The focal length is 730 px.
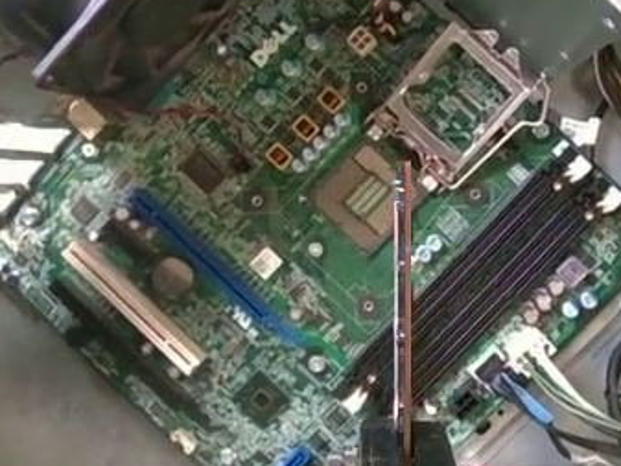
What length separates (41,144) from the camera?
351 millimetres

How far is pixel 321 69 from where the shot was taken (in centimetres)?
35.0

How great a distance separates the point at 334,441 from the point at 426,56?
0.630 ft

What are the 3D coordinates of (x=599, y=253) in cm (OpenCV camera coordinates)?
(13.8, 1.0, 34.1)

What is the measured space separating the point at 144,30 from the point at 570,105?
20.5 cm

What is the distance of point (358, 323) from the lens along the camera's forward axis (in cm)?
35.8

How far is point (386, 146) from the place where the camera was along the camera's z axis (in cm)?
34.8

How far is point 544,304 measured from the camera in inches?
13.18

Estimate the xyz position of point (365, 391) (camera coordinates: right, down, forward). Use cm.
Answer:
(2.7, 7.5, 34.7)

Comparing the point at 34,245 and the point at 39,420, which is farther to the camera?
the point at 34,245

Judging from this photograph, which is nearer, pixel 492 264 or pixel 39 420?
pixel 39 420

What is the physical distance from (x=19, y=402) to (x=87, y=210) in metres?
0.10

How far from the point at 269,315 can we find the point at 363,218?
66 millimetres

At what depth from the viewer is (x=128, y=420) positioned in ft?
1.20

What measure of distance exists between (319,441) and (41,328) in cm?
15.2

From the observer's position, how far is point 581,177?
331 millimetres

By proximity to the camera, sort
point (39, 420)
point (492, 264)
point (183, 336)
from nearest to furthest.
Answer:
point (39, 420) < point (492, 264) < point (183, 336)

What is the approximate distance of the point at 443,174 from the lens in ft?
1.12

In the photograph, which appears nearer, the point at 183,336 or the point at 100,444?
the point at 100,444

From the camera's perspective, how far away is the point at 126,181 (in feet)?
1.21

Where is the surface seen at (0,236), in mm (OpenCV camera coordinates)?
(-157, 2, 378)

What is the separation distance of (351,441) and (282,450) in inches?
1.37

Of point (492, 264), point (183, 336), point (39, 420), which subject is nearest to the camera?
point (39, 420)
